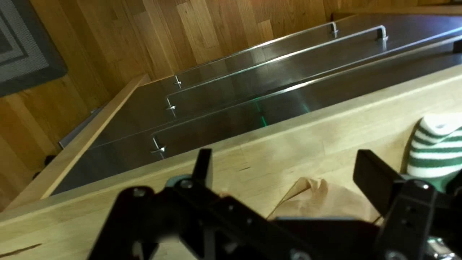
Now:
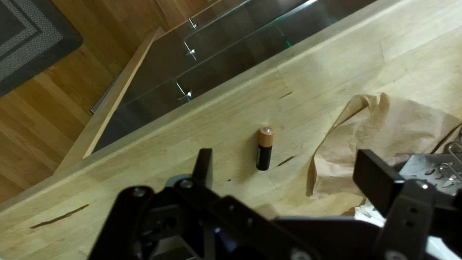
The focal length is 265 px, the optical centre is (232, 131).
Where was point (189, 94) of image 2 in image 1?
[162, 149]
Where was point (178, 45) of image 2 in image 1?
[161, 98]
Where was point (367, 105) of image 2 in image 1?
[310, 187]
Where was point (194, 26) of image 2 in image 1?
[179, 82]
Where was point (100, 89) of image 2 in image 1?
[72, 119]
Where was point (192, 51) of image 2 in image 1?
[173, 107]
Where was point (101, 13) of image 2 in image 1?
[93, 52]
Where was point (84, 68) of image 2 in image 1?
[61, 97]
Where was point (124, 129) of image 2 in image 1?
[93, 171]
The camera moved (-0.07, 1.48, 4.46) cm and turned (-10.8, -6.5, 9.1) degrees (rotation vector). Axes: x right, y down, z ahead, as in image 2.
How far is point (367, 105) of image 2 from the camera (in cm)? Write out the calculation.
In image 1: (310, 187)
Lens distortion: small
Without the rotation = (310, 187) rotated by (10.8, 6.5, -9.1) degrees = (346, 122)
Shift in x = 346 - 367 = -21 px
Pixels from centre = 346 - 232 = 114 px
Depth = (focal length * move right - pixels from centre * move ahead) / shift = (265 * (-0.07) - 114 * 4.46) / (-21) = (-18.55 - 508.44) / (-21) = -526.99 / (-21) = 25.1 cm
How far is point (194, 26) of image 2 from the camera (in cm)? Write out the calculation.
In image 1: (179, 82)
Lens distortion: small
Without the rotation = (179, 82) rotated by (10.8, 6.5, -9.1) degrees = (196, 37)
Shift in y = 37 - 26 = 11 px
Pixels from centre = 37 - 131 = -94 px
Depth = (focal length * move down - pixels from centre * move ahead) / shift = (265 * 1.48 - (-94) * 4.46) / 11 = (392.2 - (-419.24)) / 11 = 811.44 / 11 = 73.8 cm
